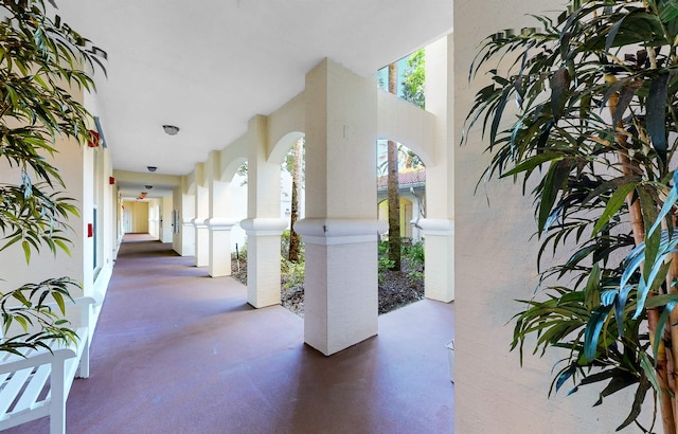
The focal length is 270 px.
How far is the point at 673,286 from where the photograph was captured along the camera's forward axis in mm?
525

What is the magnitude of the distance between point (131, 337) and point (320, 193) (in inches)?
107

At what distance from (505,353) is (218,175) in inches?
232

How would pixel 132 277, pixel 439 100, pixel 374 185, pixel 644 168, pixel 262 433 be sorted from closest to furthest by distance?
1. pixel 644 168
2. pixel 262 433
3. pixel 374 185
4. pixel 439 100
5. pixel 132 277

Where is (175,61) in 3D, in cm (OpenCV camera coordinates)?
(-157, -149, 262)

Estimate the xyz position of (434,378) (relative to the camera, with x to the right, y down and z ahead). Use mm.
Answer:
(790, 1331, 2248)

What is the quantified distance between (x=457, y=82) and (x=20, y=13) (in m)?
1.71

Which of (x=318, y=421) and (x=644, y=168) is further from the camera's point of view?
(x=318, y=421)

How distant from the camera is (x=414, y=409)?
6.22 ft

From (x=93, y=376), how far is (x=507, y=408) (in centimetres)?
308

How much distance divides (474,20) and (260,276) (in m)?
3.82

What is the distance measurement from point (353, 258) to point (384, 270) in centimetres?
312

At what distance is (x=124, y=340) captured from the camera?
9.84 ft

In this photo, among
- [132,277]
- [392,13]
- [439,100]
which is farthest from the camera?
[132,277]

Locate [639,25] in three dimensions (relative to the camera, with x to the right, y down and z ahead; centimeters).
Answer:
(52, -33, 47)

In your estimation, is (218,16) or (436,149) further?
(436,149)

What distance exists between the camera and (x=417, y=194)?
29.1ft

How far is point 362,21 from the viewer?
2115 millimetres

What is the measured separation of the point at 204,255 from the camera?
24.2 ft

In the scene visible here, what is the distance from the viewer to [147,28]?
215cm

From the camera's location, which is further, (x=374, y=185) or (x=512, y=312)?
(x=374, y=185)

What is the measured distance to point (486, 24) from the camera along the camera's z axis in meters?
1.31

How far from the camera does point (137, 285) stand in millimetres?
5355
